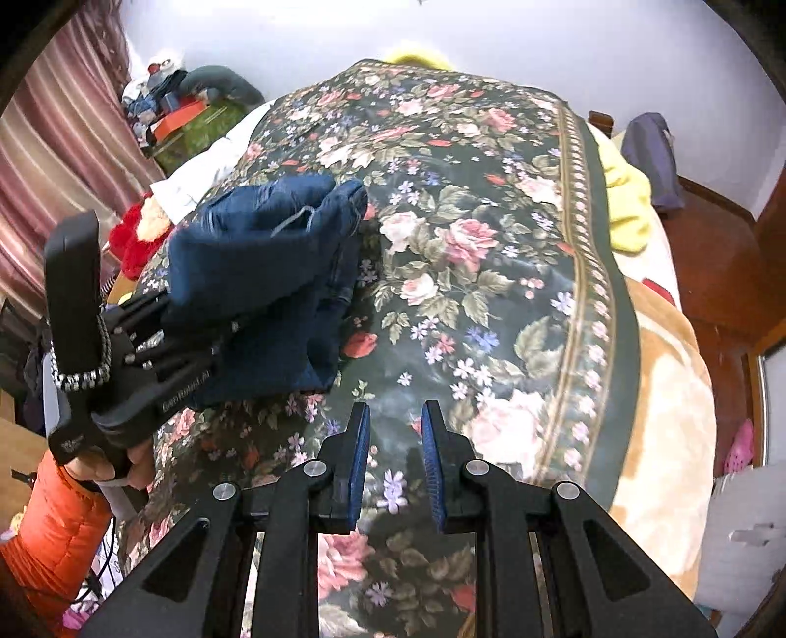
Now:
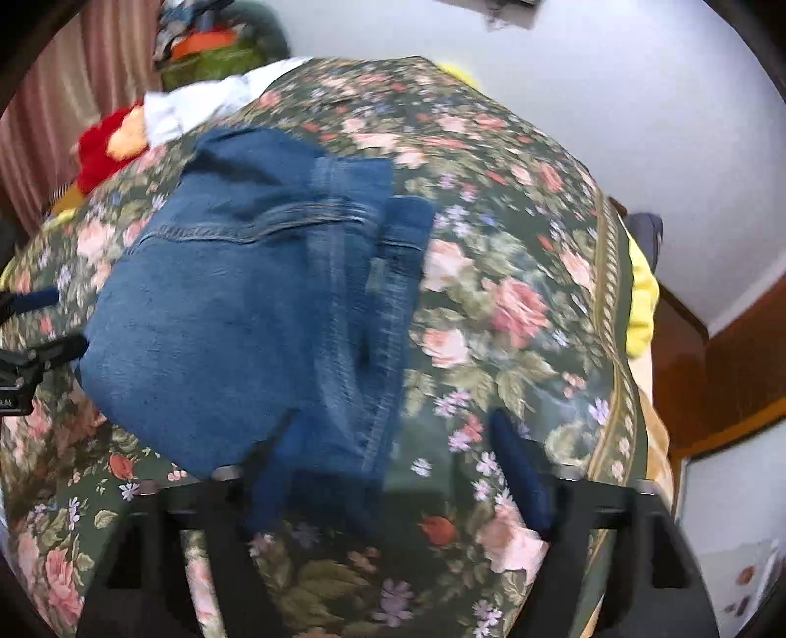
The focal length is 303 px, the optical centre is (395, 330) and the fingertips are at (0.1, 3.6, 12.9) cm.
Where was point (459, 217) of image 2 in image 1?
[409, 189]
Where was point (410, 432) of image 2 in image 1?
[394, 356]
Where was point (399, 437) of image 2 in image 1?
[387, 361]
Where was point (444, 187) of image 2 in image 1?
[393, 171]
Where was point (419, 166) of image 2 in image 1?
[370, 163]
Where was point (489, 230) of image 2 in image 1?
[435, 189]
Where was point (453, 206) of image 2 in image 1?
[403, 183]
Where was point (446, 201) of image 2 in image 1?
[397, 182]
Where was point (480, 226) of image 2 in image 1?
[427, 189]
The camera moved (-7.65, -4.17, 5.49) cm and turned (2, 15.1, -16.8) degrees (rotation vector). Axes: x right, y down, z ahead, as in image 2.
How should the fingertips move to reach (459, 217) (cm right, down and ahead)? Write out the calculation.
In image 1: (409, 189)
Lens distortion: small
Corrected for the turn = (409, 189) rotated by (-2, -15.1, 16.8) degrees = (369, 199)
Shift in x = 369 − 459 = -90 px
Pixels from centre = 369 − 395 = -26 px
Depth = (focal length × move right − pixels from centre × move ahead) / shift = (303 × (-7.65) − (-26) × 5.49) / (-90) = (-2317.95 − (-142.74)) / (-90) = -2175.21 / (-90) = 24.2 cm
Right of the camera ≈ 5.4 cm
Down from the camera ≈ -9.7 cm
Offset = (right, down, depth) − fingertips = (5.4, -9.7, 24.2) − (0.1, 3.6, 12.9) = (5.3, -13.3, 11.3) cm
Between the fingers? no
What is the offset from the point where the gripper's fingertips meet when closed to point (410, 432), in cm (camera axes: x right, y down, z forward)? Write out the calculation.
In image 1: (394, 356)
Lens distortion: small
Corrected for the turn = (394, 356) rotated by (-2, -15.1, 16.8) degrees = (304, 354)
Shift in x = 304 − 410 = -106 px
Pixels from centre = 304 − 395 = -91 px
Depth = (focal length × move right − pixels from centre × move ahead) / shift = (303 × (-7.65) − (-91) × 5.49) / (-106) = (-2317.95 − (-499.59)) / (-106) = -1818.36 / (-106) = 17.2 cm
Right of the camera ≈ 0.9 cm
Down from the camera ≈ 6.0 cm
Offset = (right, down, depth) − fingertips = (0.9, 6.0, 17.2) − (0.1, 3.6, 12.9) = (0.8, 2.4, 4.3) cm
Between the fingers? no
